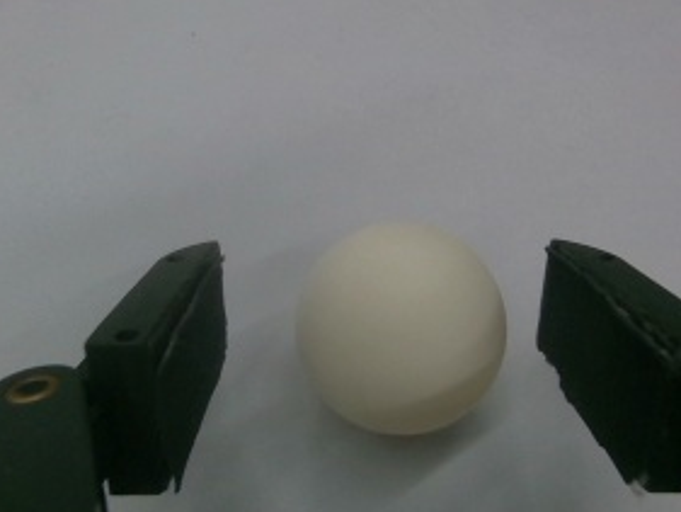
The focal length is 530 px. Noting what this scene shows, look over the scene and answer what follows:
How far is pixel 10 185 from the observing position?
0.14 m

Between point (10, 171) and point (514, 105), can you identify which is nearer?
point (10, 171)

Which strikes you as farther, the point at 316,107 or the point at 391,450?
the point at 316,107

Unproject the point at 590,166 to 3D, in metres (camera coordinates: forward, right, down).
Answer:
(0.164, 0.078, -0.028)

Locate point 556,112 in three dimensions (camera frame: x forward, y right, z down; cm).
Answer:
(17.7, 7.3, -4.8)

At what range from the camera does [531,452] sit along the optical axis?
0.11 metres

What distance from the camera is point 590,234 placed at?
0.485ft

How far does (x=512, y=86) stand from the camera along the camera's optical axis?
7.17 inches

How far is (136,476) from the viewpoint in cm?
6.7

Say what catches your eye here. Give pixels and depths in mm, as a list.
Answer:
- white ball (401, 323): 87 mm
- white table sheet (425, 100): 172 mm

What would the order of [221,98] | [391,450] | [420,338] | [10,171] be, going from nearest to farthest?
1. [420,338]
2. [391,450]
3. [10,171]
4. [221,98]

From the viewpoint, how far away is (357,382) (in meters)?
0.09

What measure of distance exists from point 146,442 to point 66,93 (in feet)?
0.42

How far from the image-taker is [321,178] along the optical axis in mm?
148

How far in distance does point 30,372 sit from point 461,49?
17.6 cm

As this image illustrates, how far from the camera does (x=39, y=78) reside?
0.519 ft

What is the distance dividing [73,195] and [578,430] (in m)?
0.13

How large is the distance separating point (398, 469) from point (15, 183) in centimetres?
11.9
